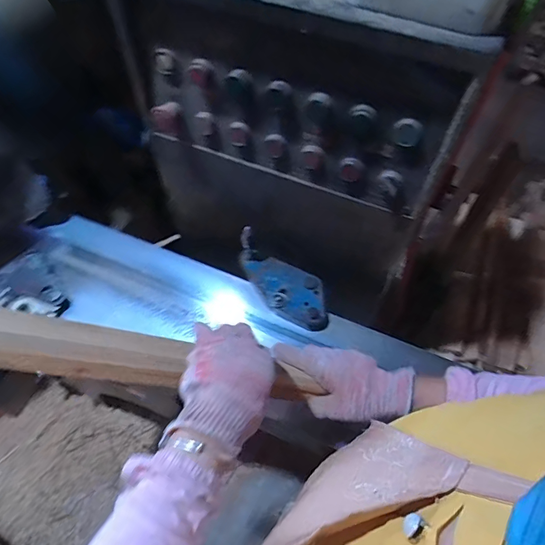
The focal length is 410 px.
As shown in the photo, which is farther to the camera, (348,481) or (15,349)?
(15,349)

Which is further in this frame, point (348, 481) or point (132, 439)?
point (132, 439)

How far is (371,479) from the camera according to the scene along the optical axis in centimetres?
28.6

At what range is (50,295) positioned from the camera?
72.4cm

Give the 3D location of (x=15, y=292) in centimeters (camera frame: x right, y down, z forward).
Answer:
(-44.3, 3.5, 71.0)

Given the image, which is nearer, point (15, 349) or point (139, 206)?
point (15, 349)

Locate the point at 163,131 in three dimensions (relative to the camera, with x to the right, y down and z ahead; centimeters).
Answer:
(-16.8, -21.7, 63.5)

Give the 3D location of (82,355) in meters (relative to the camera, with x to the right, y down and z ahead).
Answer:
(-0.187, 0.081, 0.402)

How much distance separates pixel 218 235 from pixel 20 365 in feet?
1.610

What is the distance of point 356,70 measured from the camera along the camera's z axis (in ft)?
1.488

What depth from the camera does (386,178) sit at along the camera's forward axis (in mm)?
529

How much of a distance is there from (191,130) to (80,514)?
1.217 meters

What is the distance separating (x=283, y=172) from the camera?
0.598 metres

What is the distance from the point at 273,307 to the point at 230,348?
0.878ft

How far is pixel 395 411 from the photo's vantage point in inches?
19.21

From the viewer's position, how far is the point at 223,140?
1.979 ft

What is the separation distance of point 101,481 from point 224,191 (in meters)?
1.081

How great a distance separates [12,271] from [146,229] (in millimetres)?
438

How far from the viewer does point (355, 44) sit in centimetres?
42.4

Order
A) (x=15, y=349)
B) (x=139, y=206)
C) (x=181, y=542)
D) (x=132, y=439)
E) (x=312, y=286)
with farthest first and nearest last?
(x=132, y=439) > (x=139, y=206) > (x=312, y=286) > (x=15, y=349) > (x=181, y=542)

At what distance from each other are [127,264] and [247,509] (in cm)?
87.5

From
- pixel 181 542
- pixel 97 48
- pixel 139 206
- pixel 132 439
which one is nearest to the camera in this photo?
pixel 181 542

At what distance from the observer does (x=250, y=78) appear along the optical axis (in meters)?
0.518
